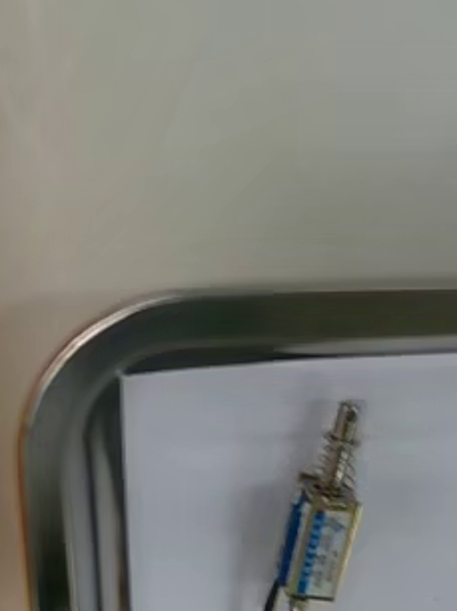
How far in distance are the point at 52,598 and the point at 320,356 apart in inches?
3.50

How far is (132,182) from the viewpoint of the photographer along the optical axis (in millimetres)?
189

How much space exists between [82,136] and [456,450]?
0.13 m

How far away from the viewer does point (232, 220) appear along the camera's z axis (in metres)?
0.20

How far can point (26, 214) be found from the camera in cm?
18.6

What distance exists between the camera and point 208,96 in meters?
0.19

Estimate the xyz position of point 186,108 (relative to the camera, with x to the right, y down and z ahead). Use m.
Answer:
(-0.010, -0.045, 0.188)

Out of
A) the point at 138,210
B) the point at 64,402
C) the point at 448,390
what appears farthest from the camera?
the point at 448,390

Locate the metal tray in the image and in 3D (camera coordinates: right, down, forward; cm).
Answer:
(60, 416), at (-3.7, 2.4, 16.9)

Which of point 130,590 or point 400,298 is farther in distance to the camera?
point 130,590

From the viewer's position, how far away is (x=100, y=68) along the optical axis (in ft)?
0.60

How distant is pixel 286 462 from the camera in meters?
0.21

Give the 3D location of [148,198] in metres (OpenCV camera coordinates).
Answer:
(-0.019, -0.025, 0.191)

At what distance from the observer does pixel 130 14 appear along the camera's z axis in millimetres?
182

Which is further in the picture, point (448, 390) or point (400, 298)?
point (448, 390)

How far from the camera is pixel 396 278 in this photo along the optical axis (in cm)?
20.6

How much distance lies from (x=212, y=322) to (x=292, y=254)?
4.0 cm

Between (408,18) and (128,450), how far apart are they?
12.2 cm
